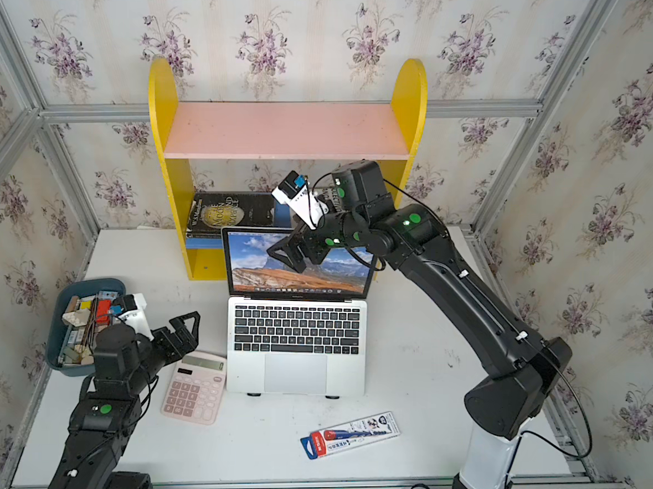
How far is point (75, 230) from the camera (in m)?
1.173
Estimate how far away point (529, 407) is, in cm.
47.5
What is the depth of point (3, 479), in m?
0.832
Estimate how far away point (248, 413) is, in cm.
87.6
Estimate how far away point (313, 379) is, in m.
0.888
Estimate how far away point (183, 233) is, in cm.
98.2
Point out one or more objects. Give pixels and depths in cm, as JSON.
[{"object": "blue red packaged tool", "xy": [363, 431], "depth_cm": 83.6}]
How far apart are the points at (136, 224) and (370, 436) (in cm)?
89.3
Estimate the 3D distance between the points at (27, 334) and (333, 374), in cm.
71.5
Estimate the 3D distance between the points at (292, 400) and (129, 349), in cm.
42.5
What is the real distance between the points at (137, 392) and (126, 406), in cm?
6.0
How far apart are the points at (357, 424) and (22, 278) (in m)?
0.815
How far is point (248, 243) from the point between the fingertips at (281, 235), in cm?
6.8
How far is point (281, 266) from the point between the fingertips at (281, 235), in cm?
9.0
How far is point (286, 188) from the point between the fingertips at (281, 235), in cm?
13.8
